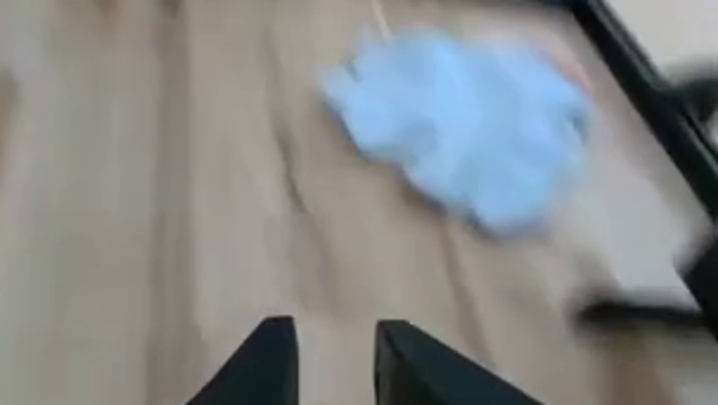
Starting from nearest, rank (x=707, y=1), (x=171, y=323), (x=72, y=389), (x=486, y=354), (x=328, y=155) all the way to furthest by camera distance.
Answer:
(x=72, y=389) < (x=171, y=323) < (x=486, y=354) < (x=328, y=155) < (x=707, y=1)

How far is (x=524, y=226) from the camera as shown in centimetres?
42.4

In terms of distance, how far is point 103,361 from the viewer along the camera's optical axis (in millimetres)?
277

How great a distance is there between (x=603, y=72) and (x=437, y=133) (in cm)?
20.7

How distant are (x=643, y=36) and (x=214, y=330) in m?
0.499

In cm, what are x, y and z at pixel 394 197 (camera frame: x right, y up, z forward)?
(1.7, 0.2, 40.5)

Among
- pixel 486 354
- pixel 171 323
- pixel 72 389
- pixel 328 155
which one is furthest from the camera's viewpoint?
pixel 328 155

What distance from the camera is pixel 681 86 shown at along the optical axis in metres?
0.552

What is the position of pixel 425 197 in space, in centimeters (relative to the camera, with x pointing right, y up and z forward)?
(3.4, 0.2, 41.3)

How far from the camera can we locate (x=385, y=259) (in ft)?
1.214

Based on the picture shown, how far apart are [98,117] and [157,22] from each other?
0.100 metres

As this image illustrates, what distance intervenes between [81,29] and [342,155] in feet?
0.540

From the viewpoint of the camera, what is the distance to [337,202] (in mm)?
388

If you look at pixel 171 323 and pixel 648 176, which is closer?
pixel 171 323

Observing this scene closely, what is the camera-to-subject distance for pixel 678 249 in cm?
45.6

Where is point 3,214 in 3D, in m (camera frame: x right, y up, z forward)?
(-0.151, -0.005, 0.310)

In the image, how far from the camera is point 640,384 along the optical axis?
1.203ft

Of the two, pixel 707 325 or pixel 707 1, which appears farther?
pixel 707 1

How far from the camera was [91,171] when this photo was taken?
346 millimetres

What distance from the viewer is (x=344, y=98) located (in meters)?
0.439

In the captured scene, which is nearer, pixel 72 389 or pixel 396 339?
pixel 396 339

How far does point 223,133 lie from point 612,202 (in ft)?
0.761
